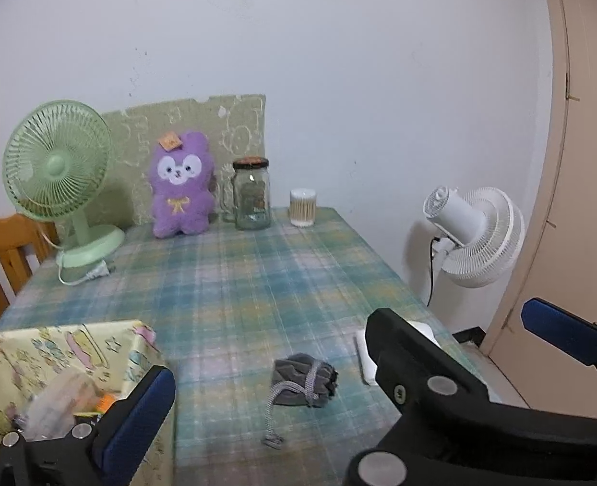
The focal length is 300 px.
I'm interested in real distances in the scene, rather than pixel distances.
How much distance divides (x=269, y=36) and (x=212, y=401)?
695 mm

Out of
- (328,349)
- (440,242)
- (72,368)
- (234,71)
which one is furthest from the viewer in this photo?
(440,242)

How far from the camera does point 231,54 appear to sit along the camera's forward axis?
0.550 m

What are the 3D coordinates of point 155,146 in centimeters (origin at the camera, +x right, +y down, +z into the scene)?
(-32.1, -22.8, 59.4)

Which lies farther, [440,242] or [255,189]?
[440,242]

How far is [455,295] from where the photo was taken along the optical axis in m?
1.091

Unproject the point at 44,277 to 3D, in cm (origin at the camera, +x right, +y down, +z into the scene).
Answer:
(-51.7, 4.7, 43.6)

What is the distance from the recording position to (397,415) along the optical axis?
9.30 inches

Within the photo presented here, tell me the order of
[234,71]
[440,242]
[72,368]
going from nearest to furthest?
1. [72,368]
2. [234,71]
3. [440,242]

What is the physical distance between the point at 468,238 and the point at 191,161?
2.236 feet

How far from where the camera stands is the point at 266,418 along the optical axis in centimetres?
23.4

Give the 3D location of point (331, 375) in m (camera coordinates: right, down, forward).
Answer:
(0.030, 0.117, 0.244)

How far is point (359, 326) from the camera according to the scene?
0.353 m

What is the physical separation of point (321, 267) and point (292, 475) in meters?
0.332

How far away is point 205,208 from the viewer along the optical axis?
592 mm

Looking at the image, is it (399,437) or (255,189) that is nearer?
(399,437)

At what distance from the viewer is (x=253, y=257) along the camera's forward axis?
1.658 feet

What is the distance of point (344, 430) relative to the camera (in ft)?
0.732

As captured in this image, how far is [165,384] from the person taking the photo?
0.093 metres

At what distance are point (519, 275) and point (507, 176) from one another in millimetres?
444

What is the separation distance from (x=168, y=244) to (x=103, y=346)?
1.232 ft

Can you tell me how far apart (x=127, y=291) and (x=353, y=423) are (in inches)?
14.90

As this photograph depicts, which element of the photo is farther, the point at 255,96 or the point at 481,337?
the point at 481,337
